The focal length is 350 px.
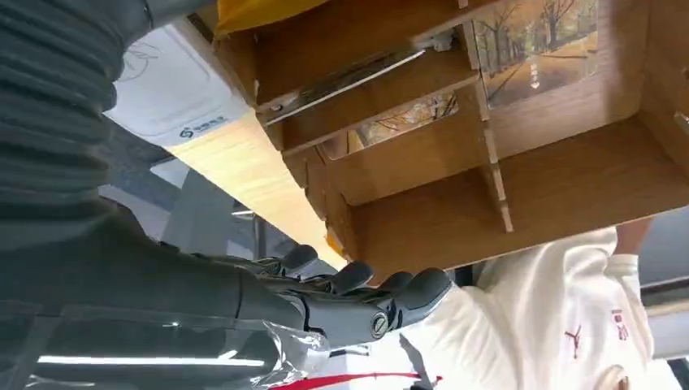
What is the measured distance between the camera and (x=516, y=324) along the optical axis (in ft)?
2.304

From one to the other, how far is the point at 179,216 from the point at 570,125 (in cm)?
138.0

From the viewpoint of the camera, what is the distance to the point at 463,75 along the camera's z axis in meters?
0.163

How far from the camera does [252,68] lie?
17.8 cm

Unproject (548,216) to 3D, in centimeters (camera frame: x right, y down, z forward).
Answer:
(12.8, 1.2, 22.1)

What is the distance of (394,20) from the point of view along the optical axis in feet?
0.526

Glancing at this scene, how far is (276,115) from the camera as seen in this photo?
177mm

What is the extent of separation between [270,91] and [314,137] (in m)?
0.030

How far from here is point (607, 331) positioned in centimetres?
72.5

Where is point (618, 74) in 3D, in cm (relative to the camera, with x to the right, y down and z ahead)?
(16.6, -7.5, 21.1)

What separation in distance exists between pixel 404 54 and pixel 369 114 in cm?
3.2

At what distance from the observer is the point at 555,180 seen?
0.753 feet

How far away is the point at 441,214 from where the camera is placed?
24.6cm

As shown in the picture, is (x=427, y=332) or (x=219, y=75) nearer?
(x=219, y=75)

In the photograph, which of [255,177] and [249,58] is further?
[255,177]

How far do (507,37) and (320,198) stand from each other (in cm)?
13.8

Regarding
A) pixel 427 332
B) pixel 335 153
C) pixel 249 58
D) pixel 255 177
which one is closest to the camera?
pixel 249 58

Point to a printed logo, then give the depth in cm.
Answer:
(187,132), 24.9 cm
